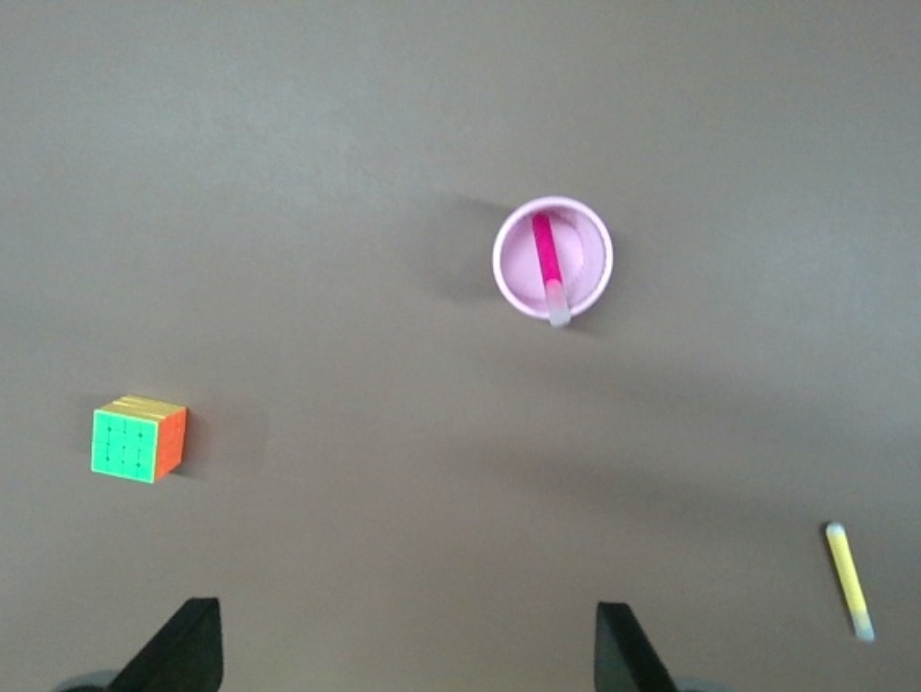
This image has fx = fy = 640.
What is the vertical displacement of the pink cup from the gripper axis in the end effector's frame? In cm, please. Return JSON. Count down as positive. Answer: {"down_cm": -13}
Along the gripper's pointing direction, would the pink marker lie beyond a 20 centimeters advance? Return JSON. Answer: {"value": true}
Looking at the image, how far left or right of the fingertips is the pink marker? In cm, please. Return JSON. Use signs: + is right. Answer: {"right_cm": 9}
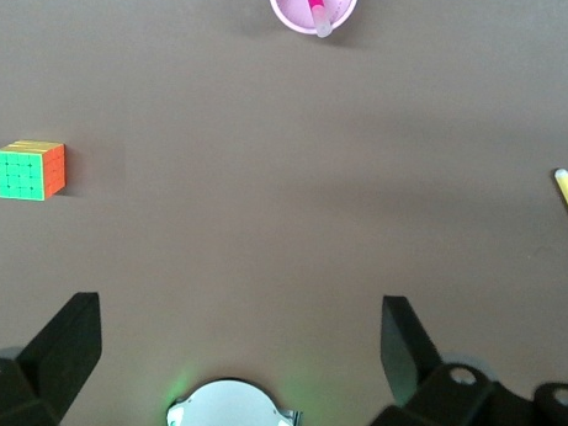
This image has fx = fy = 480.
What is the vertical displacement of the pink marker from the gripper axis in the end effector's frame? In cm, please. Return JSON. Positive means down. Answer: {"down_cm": -15}
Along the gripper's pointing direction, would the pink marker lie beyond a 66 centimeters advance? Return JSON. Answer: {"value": false}
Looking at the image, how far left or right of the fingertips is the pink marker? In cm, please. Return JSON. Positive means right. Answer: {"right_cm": 6}
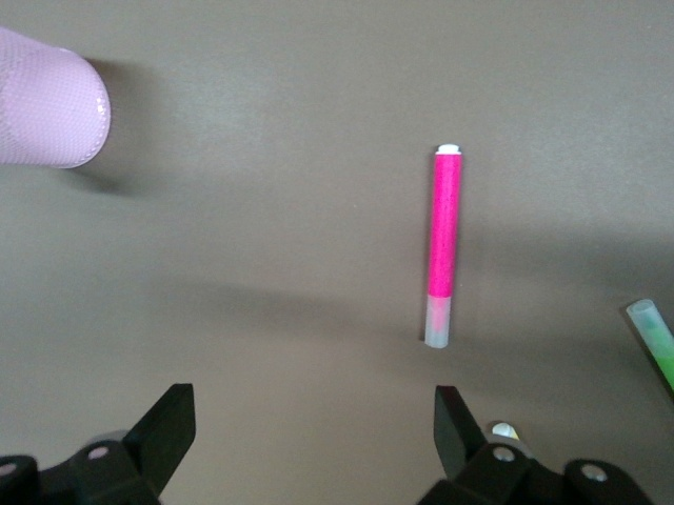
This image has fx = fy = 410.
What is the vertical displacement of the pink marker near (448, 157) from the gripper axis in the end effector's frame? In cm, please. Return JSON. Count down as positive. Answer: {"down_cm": -12}
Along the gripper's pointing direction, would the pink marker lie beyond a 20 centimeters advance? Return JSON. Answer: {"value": false}
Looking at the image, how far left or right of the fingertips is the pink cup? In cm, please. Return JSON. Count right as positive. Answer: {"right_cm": -16}
